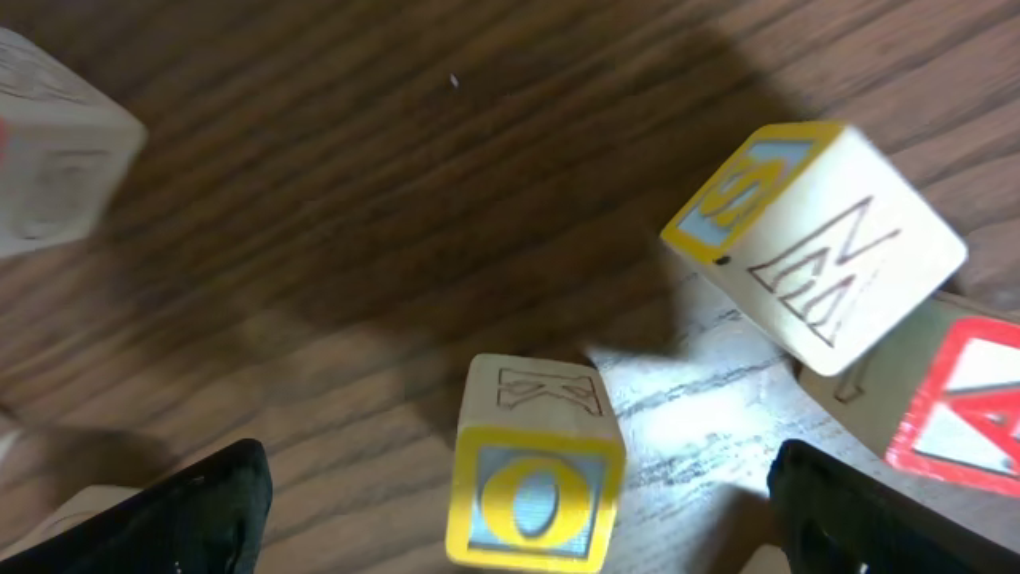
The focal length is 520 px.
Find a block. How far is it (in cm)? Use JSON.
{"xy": [805, 230], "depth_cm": 7.8}
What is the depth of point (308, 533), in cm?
13.0
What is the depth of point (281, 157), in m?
0.10
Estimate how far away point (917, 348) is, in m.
0.09
